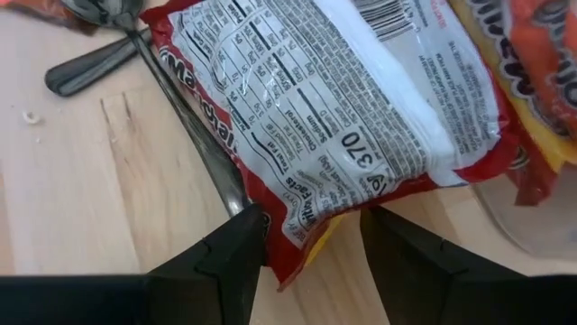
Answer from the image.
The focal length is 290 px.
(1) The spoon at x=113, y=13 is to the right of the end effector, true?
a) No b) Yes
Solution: a
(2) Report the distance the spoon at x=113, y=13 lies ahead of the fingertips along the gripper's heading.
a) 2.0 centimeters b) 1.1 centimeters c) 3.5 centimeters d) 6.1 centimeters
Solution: d
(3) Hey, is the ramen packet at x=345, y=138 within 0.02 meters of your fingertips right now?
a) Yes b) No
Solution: b
